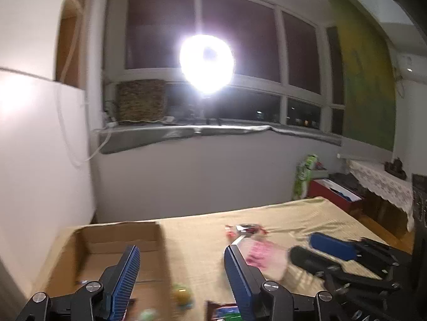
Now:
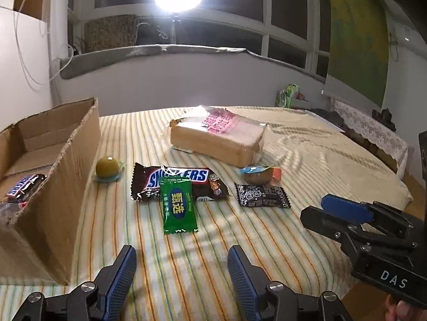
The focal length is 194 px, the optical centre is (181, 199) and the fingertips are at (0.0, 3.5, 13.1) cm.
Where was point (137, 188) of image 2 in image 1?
[208, 318]
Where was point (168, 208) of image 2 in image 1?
out of view
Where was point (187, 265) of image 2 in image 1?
out of view
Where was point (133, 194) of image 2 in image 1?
out of view
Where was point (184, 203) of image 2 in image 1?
out of view
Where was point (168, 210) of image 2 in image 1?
out of view
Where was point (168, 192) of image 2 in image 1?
out of view
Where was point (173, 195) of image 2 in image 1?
out of view
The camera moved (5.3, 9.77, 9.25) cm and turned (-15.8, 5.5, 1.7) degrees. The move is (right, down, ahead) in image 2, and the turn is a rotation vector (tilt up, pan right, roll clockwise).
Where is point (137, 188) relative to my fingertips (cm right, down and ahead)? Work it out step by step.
Match in image 1: (208, 318)
Lens distortion: too large to triangulate
Depth ≈ 15.6 cm
Right of the camera = (x − centre x) × depth / focal length = (137 − 181) × 15.6 / 194 = -3.5 cm
Down from the camera = (y − centre y) × depth / focal length = (188 − 199) × 15.6 / 194 = -0.9 cm
From the fingertips = (right, down, depth) − fingertips = (-3.5, -0.9, 15.6) − (0.0, 3.5, 13.1) = (-3.5, -4.4, 2.5) cm
Would the fingertips close on that exact spot? no
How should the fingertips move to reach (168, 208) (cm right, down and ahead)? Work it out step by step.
Match in image 1: out of view, so can't triangulate
Depth ≈ 14.1 cm
Right of the camera = (x − centre x) × depth / focal length = (168 − 181) × 14.1 / 194 = -0.9 cm
Down from the camera = (y − centre y) × depth / focal length = (208 − 199) × 14.1 / 194 = 0.7 cm
From the fingertips = (right, down, depth) − fingertips = (-0.9, 0.7, 14.1) − (0.0, 3.5, 13.1) = (-0.9, -2.8, 1.0) cm
Would the fingertips close on that exact spot? no
